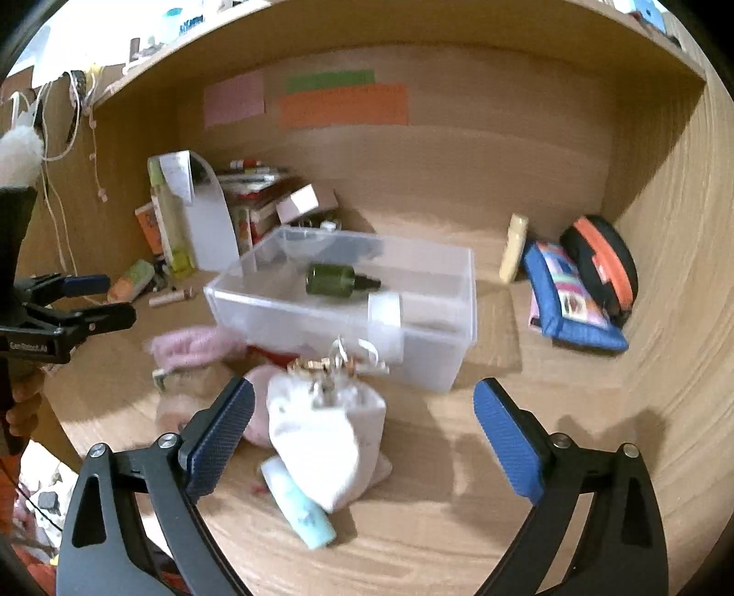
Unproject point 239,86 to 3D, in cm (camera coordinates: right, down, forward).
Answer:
(-21.7, -38.2, 35.0)

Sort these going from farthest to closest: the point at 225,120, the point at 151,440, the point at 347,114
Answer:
1. the point at 225,120
2. the point at 347,114
3. the point at 151,440

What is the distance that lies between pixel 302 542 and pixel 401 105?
49.4 centimetres

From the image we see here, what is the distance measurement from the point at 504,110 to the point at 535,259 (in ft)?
0.699

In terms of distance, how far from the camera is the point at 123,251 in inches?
14.39

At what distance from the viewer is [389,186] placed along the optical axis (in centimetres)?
40.7

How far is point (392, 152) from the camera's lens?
1.225ft

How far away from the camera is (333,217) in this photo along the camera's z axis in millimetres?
434

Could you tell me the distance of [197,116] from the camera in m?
0.394

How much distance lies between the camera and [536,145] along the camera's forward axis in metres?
0.295

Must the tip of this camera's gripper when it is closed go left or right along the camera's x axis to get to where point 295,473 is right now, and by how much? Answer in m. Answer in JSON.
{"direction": "left", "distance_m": 0.039}

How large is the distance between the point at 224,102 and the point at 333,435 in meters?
0.552

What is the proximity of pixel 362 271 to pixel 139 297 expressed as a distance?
39.3 centimetres

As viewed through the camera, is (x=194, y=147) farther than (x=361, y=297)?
Yes

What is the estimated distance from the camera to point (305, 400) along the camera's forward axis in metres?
0.163

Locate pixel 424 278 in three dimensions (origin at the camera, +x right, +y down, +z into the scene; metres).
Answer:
(0.078, -0.032, 0.353)

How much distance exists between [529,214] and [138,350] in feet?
1.939

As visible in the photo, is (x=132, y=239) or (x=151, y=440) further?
(x=132, y=239)

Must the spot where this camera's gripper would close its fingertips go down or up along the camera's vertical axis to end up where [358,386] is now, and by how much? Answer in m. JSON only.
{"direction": "down", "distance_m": 0.021}

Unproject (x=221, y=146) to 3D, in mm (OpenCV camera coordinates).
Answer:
(-269, -301, 427)

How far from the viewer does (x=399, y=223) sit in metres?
0.437

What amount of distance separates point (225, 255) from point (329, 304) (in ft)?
0.659

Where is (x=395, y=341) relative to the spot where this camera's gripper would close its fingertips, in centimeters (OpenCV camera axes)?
(2.4, -0.7, 9.0)

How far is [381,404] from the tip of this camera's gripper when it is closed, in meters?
0.069

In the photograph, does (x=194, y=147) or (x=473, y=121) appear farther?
(x=194, y=147)

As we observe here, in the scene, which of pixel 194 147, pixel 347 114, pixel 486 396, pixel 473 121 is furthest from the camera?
pixel 194 147

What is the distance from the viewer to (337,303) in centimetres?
35.6
